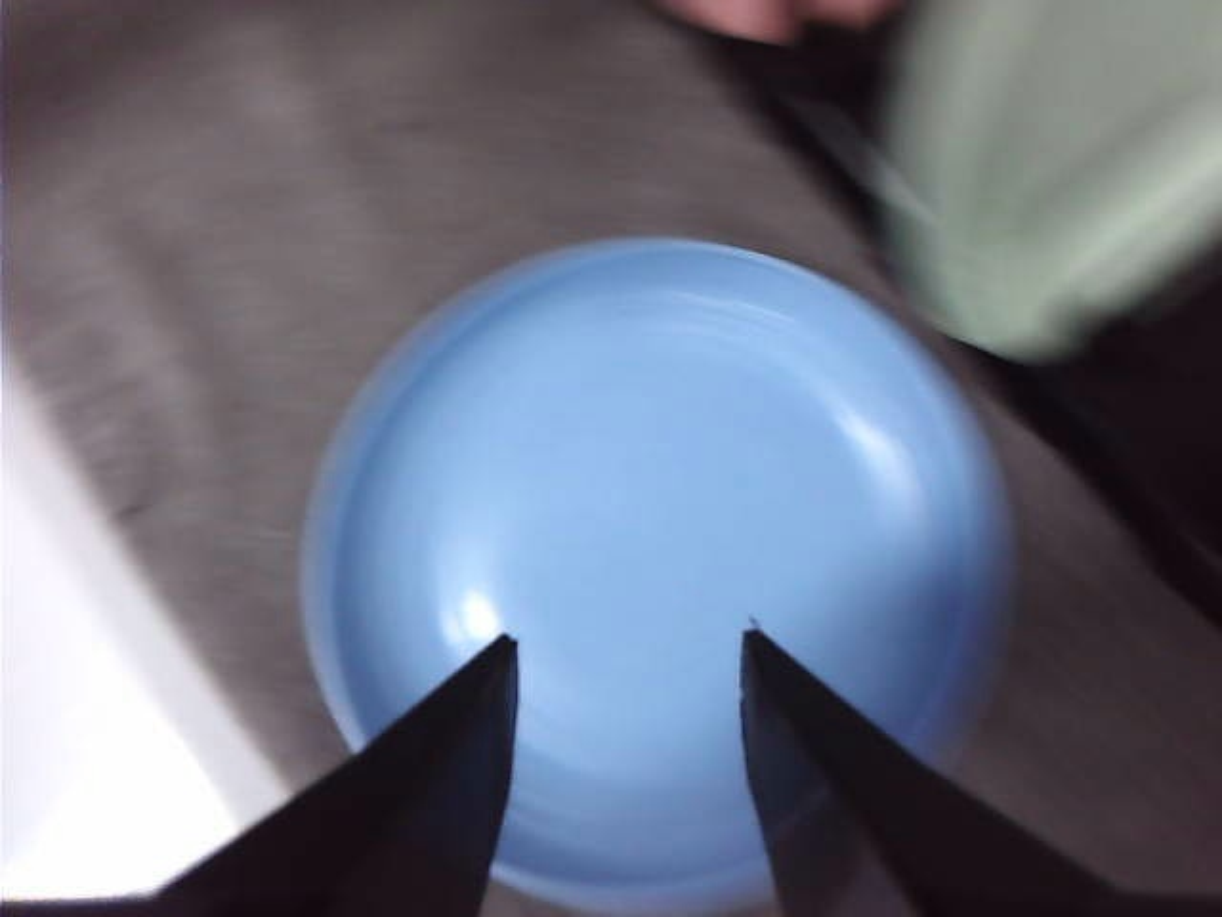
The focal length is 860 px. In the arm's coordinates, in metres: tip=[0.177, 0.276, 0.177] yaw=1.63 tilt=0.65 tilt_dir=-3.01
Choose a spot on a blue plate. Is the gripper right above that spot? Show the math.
Blue plate: pixel (646, 447)
Spot straight below the gripper: (653, 684)
Gap right in the image ≈ -0.002 m
Gap up in the image ≈ 0.075 m
Image right, in the arm's axes = (cos(yaw), sin(yaw)) = (cos(1.63), sin(1.63)) = (-0.059, 0.998)
Image up, in the arm's axes = (-sin(yaw), cos(yaw)) = (-0.998, -0.059)
Move = gap right * image right + gap up * image up = -0.002 * (-0.059, 0.998) + 0.075 * (-0.998, -0.059) = (-0.075, -0.006) m
Goal = tip + move = (0.177, 0.276) + (-0.075, -0.006) = (0.102, 0.270) m
Length of the move = sqrt((-0.075)^2 + (-0.006)^2) = 0.075 m
Lined up (within 0.02 m)? 0.075 >= 0.02, so no
